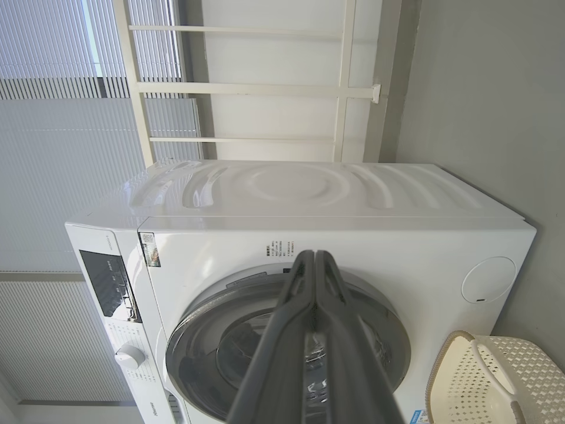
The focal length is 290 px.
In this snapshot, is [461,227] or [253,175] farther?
[253,175]

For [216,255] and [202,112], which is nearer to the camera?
[216,255]

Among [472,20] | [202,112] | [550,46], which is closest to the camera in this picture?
[550,46]

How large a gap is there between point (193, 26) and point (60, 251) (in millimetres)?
1332

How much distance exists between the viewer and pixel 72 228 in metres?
0.481

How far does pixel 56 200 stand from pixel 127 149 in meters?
0.476

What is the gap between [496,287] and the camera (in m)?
0.489

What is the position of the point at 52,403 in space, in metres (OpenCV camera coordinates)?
(-1.734, 1.444, 2.203)

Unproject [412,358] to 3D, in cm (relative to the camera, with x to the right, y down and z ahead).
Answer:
(27.1, 30.6, 57.3)

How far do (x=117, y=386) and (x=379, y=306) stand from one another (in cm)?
231.9

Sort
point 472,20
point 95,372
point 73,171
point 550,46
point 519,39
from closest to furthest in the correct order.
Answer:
point 550,46, point 519,39, point 472,20, point 73,171, point 95,372

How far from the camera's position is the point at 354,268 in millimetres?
477

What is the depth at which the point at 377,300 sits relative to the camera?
1.475ft

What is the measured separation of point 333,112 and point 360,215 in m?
0.773

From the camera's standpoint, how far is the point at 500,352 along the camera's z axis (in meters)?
0.415

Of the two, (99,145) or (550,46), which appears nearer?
(550,46)

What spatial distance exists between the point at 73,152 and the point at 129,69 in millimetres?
561

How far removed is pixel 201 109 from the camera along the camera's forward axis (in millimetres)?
1184

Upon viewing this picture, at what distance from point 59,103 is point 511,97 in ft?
5.311

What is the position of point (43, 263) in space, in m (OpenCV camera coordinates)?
(-1.291, 0.280, 1.622)

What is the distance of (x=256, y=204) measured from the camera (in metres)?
0.538

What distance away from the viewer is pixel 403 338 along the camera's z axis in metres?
0.483

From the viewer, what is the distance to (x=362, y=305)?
0.446 meters
